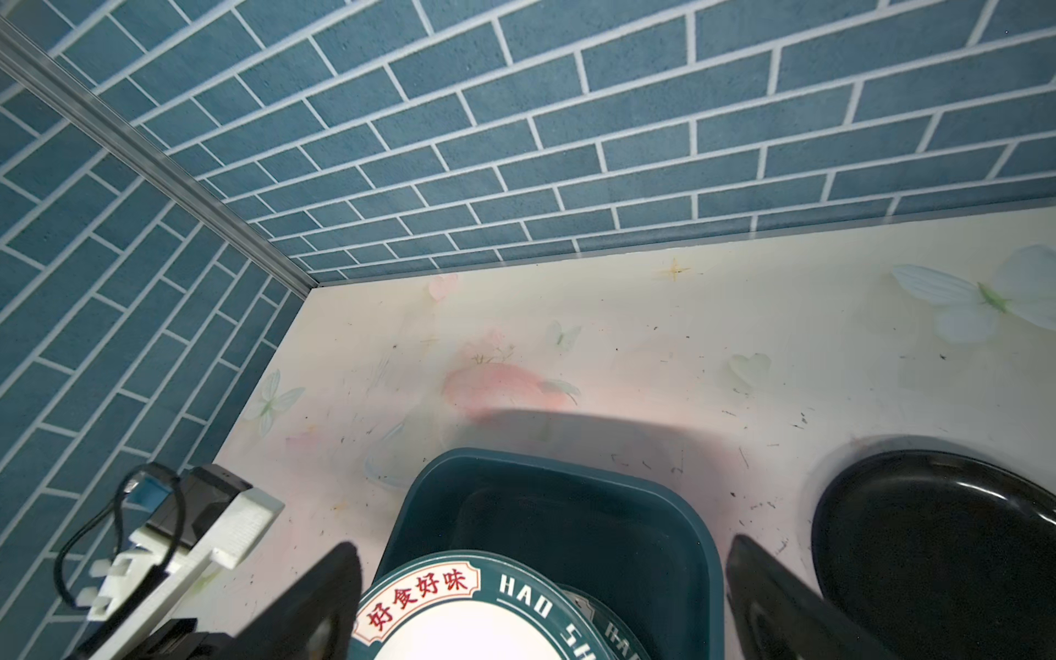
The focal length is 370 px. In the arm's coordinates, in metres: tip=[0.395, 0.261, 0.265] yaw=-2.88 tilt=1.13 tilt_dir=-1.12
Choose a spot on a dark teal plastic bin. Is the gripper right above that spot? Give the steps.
Dark teal plastic bin: at (603, 530)
Where the gripper would land: (655, 607)
Gap right in the image ≈ -0.034 m
Gap up in the image ≈ 0.052 m
Image right, in the arm's axes = (cos(yaw), sin(yaw)) = (cos(-2.88), sin(-2.88)) = (-0.966, -0.259)
Image up, in the arm's axes = (-sin(yaw), cos(yaw)) = (0.259, -0.966)
Move = gap right × image right + gap up × image up = -0.034 × (-0.966, -0.259) + 0.052 × (0.259, -0.966) = (0.046, -0.041) m
New position = tip + move = (0.395, 0.261) + (0.046, -0.041) = (0.441, 0.220) m
Length of the move = √(0.046² + (-0.041)²) = 0.062 m
Lined up (within 0.02 m)? 0.062 ≥ 0.02, so no
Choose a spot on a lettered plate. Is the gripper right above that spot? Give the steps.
Lettered plate: at (463, 603)
Where the gripper would land: (655, 607)
Gap right in the image ≈ -0.087 m
Gap up in the image ≈ -0.001 m
Image right, in the arm's axes = (cos(yaw), sin(yaw)) = (cos(-2.88), sin(-2.88)) = (-0.966, -0.259)
Image up, in the arm's axes = (-sin(yaw), cos(yaw)) = (0.259, -0.966)
Move = gap right × image right + gap up × image up = -0.087 × (-0.966, -0.259) + (-0.001) × (0.259, -0.966) = (0.084, 0.023) m
New position = tip + move = (0.395, 0.261) + (0.084, 0.023) = (0.479, 0.284) m
Length of the move = √(0.084² + 0.023²) = 0.087 m
Lined up (within 0.02 m)? 0.087 ≥ 0.02, so no
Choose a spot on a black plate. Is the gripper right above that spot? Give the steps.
Black plate: at (933, 534)
Where the gripper would land: (655, 607)
Gap right in the image ≈ 0.188 m
Gap up in the image ≈ 0.033 m
Image right, in the arm's axes = (cos(yaw), sin(yaw)) = (cos(-2.88), sin(-2.88)) = (-0.966, -0.259)
Image up, in the arm's axes = (-sin(yaw), cos(yaw)) = (0.259, -0.966)
Move = gap right × image right + gap up × image up = 0.188 × (-0.966, -0.259) + 0.033 × (0.259, -0.966) = (-0.173, -0.081) m
New position = tip + move = (0.395, 0.261) + (-0.173, -0.081) = (0.222, 0.180) m
Length of the move = √((-0.173)² + (-0.081)²) = 0.191 m
Lined up (within 0.02 m)? 0.191 ≥ 0.02, so no
